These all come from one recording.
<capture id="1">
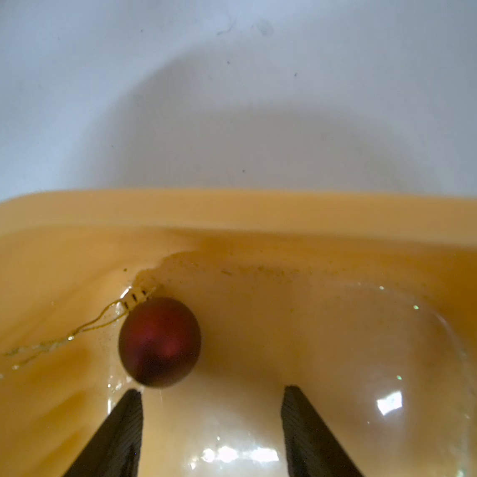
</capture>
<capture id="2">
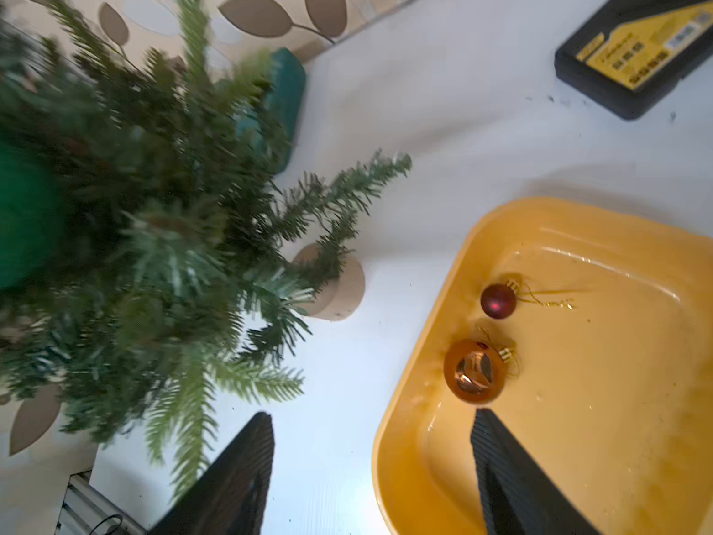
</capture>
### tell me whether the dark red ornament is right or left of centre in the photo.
right

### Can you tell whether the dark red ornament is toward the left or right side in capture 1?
left

